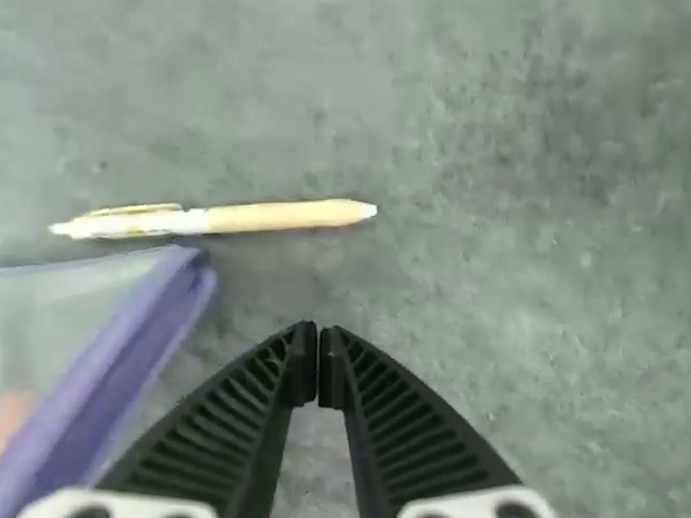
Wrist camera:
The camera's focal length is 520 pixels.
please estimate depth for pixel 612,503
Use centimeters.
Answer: It's about 19.3 cm away.
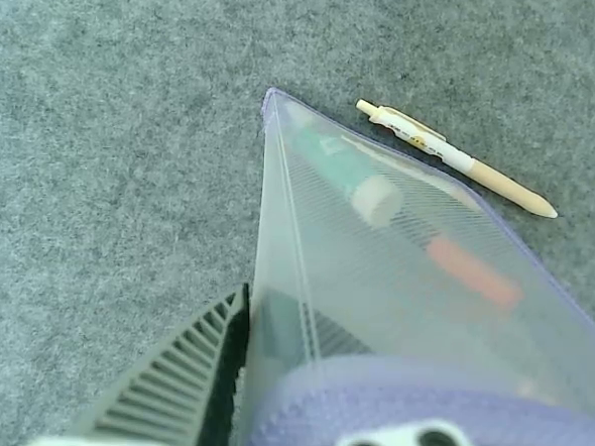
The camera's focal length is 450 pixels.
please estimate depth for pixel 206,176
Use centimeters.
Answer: It's about 24.6 cm away.
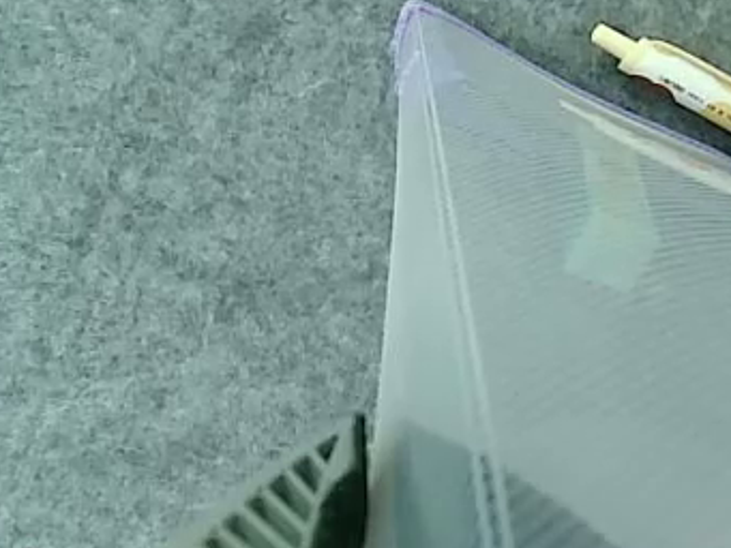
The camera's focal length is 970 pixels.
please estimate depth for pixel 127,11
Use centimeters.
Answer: It's about 24.6 cm away.
